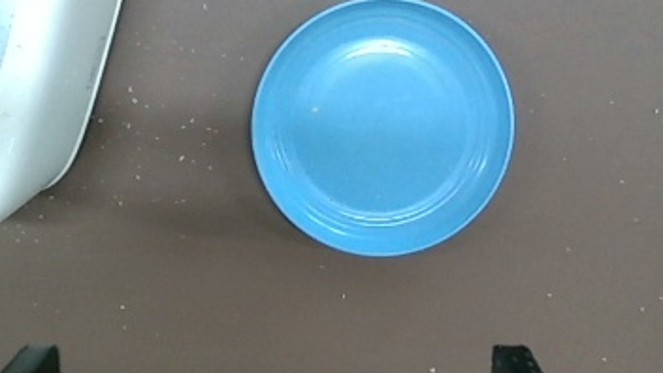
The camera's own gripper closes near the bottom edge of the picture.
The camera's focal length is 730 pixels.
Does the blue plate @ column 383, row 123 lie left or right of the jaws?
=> Right.
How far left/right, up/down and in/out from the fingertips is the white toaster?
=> Left 13.4 centimeters, then up 8.6 centimeters, then forward 23.2 centimeters.
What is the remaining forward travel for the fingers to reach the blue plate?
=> 40.1 centimeters.
